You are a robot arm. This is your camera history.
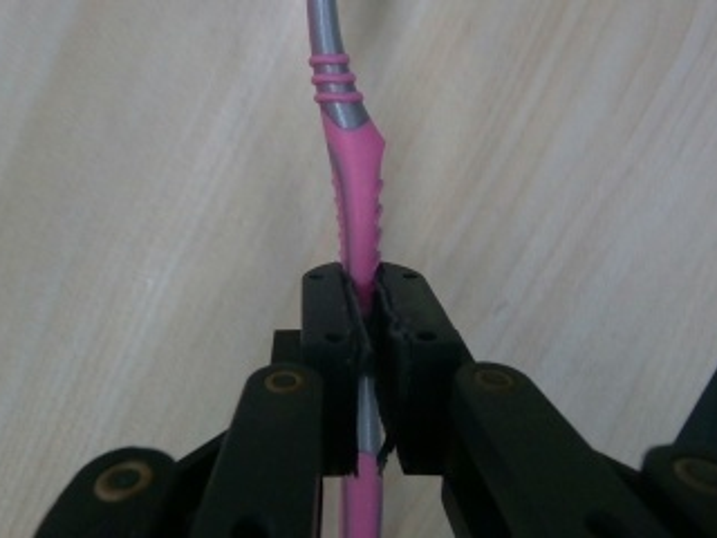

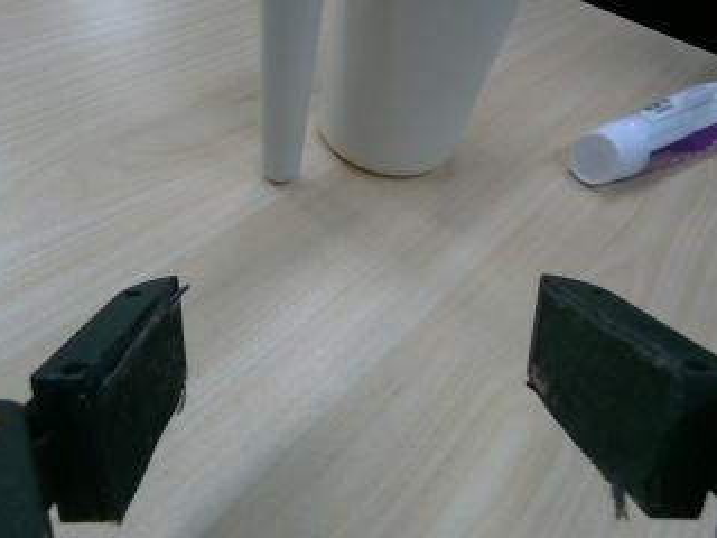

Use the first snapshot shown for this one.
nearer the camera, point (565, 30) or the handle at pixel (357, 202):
the handle at pixel (357, 202)
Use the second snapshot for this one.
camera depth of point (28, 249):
17 cm
